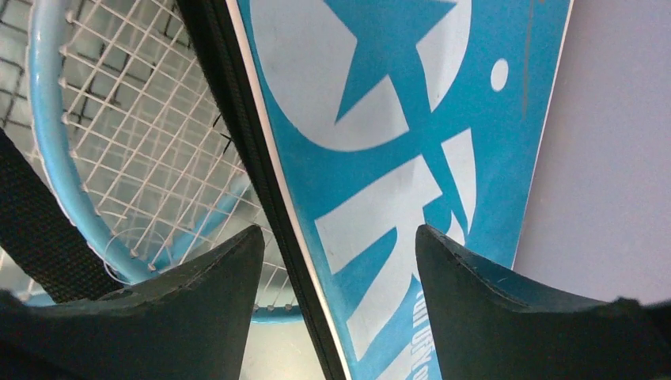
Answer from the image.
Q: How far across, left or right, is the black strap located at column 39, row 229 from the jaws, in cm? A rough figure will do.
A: Left by 10cm.
